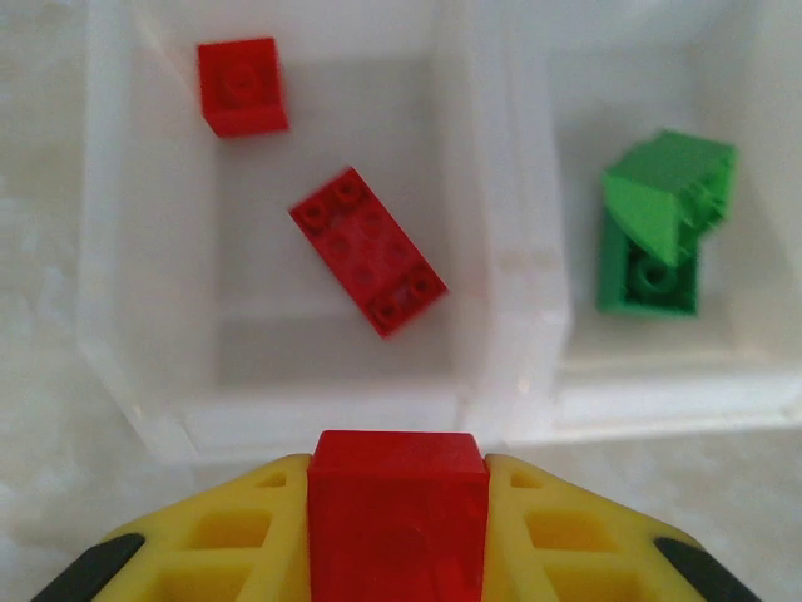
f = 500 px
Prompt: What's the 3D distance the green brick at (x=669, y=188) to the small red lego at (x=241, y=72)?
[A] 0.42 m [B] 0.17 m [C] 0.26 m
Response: [B]

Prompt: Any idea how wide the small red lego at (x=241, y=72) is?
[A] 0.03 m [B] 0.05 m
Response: [A]

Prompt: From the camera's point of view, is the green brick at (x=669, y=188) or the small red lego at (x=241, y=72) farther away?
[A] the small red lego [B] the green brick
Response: [A]

